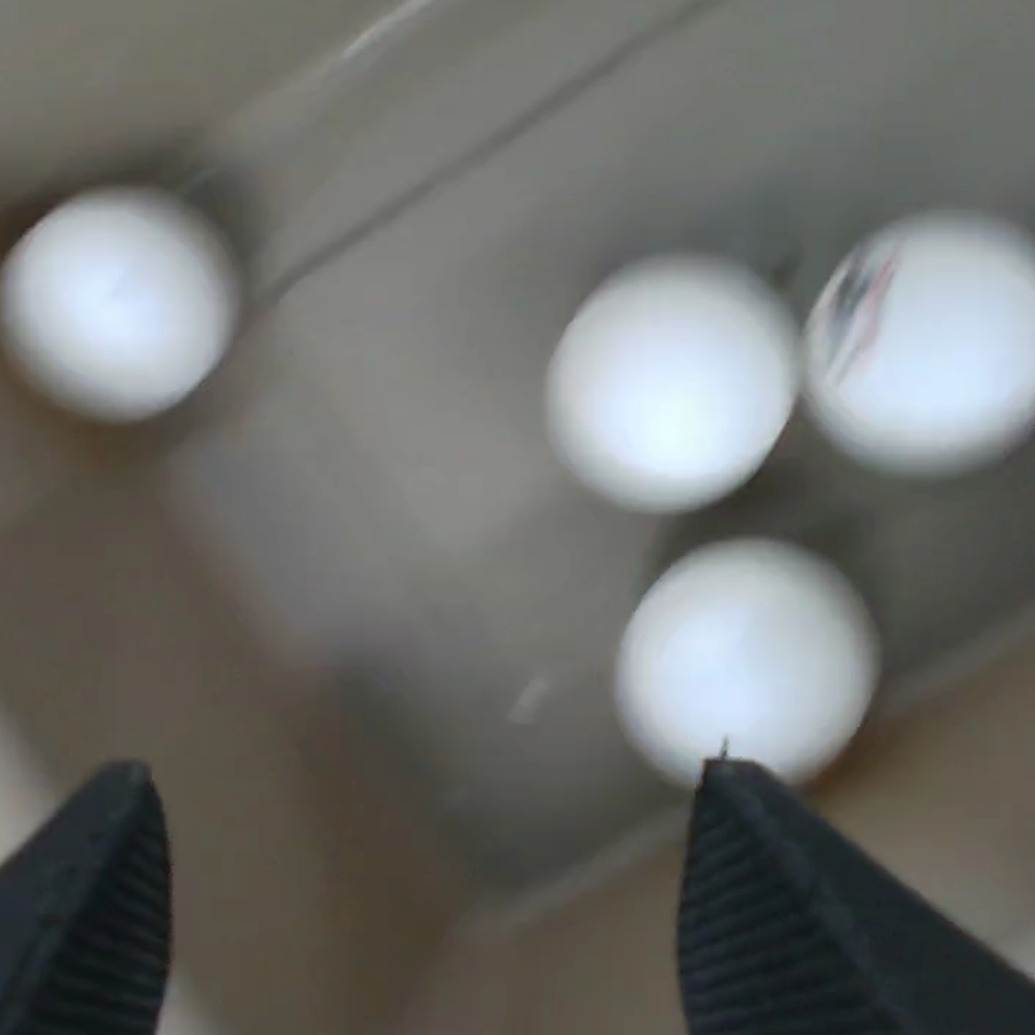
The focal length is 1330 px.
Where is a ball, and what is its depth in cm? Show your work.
Position in the image: (673, 378)
Edges: (568, 326), (777, 437)
Size in the image = sqrt((777 - 568)^2 + (437 - 326)^2) = 237 px
Physical size: about 3.8 cm
Depth = focal length * physical size / size in the image = 1330 * 3.8 / 237 = 21.3 cm
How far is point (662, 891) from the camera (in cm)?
22.8
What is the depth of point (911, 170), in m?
0.242
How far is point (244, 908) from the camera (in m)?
0.196
